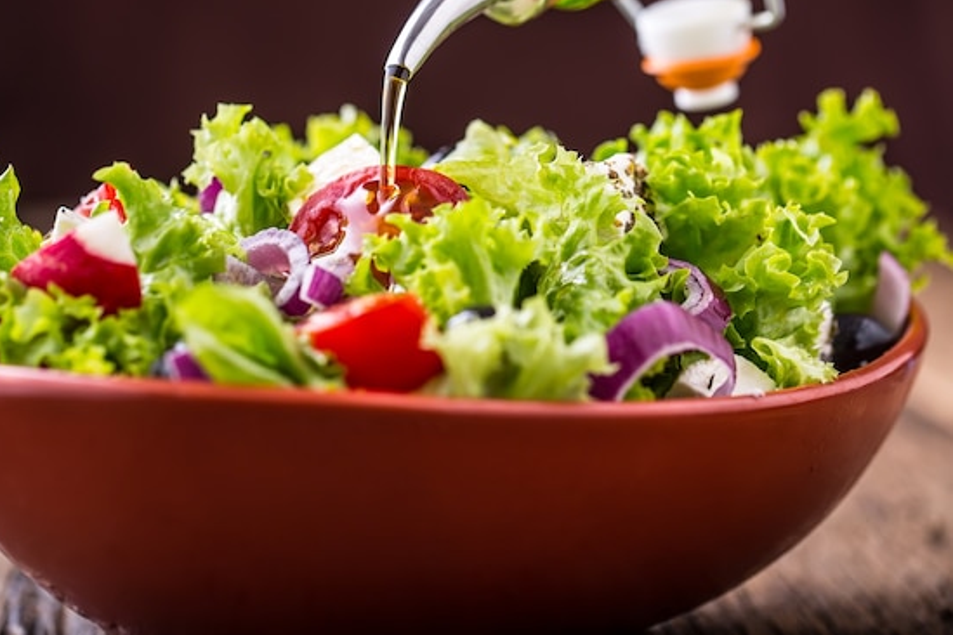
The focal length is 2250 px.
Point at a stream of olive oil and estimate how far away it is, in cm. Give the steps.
Location: (391, 125)
Endpoints: (386, 196), (396, 65)
Size in the image = √((396 − 386)² + (196 − 65)²) = 131 px
Real size ≈ 3.5 cm
Depth = focal length × real size / size in the image = 2250 × 3.5 / 131 = 60.1 cm
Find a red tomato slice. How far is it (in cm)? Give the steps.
Location: (367, 207)
Endpoints: (290, 228), (453, 181)
Size in the image = √((453 − 290)² + (228 − 181)²) = 170 px
Real size ≈ 4.4 cm
Depth = focal length × real size / size in the image = 2250 × 4.4 / 170 = 58.2 cm
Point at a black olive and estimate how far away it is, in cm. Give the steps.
Location: (858, 340)
Endpoints: (832, 354), (886, 328)
Size in the image = √((886 − 832)² + (354 − 328)²) = 60 px
Real size ≈ 1.8 cm
Depth = focal length × real size / size in the image = 2250 × 1.8 / 60 = 67.5 cm
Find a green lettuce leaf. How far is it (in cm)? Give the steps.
Location: (745, 240)
Endpoints: (662, 115), (828, 379)
Size in the image = √((828 − 662)² + (379 − 115)²) = 312 px
Real size ≈ 8.4 cm
Depth = focal length × real size / size in the image = 2250 × 8.4 / 312 = 60.6 cm
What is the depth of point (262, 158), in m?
0.640
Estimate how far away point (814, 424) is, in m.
0.546
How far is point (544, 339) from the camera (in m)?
0.488
